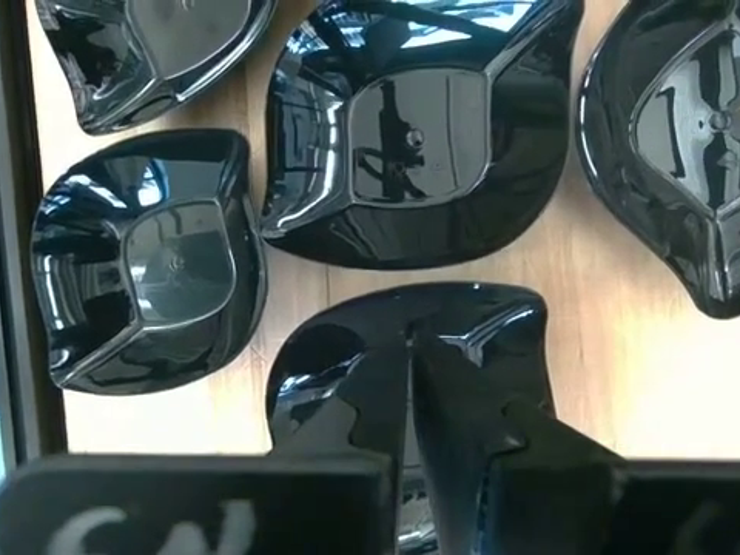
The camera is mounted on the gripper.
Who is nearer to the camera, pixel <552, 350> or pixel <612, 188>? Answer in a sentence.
Pixel <612, 188> is in front.
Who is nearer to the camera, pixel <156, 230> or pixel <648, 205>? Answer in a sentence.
Pixel <648, 205> is in front.
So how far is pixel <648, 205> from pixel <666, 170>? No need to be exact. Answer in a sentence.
I get 18 mm.
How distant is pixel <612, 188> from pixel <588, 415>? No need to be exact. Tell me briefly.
About 75 mm, straight-line.
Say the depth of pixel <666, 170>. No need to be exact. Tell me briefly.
Roughly 146 mm.
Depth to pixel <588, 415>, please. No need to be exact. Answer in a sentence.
It's 164 mm away.
